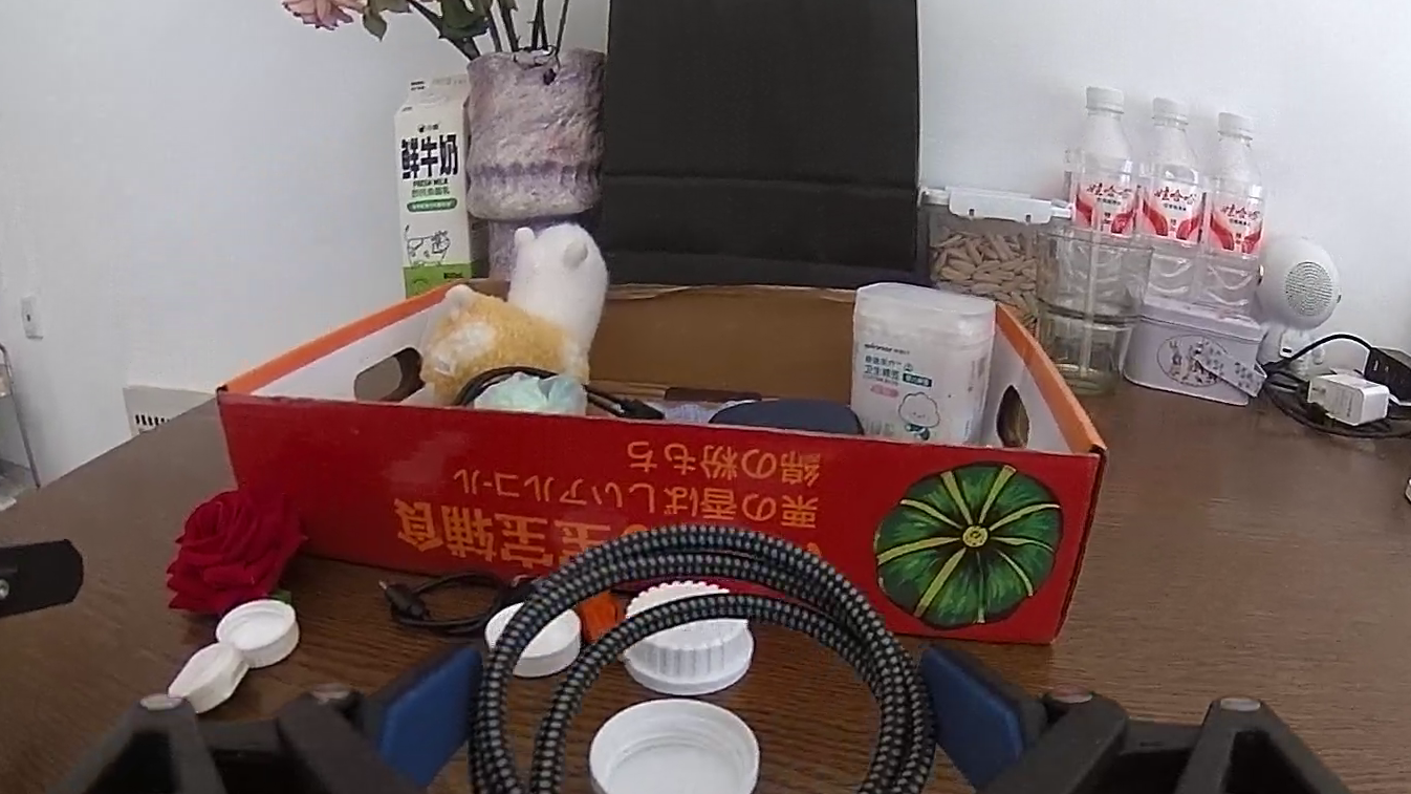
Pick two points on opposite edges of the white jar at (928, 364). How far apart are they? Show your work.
Real size ≈ 6.5 cm
Edges: (853, 357), (988, 371)
Size in pixels = √((988 − 853)² + (371 − 357)²) = 136 px
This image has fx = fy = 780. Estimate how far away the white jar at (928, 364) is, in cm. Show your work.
Distance = focal length × real size ÷ size in pixels = 780 × 6.5 ÷ 136 = 37.3 cm
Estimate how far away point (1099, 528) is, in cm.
31.7
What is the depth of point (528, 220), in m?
0.637
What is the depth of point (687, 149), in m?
0.576
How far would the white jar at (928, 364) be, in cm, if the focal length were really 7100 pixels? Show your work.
Distance = focal length × real size ÷ size in pixels = 7100 × 6.5 ÷ 136 = 339.3 cm
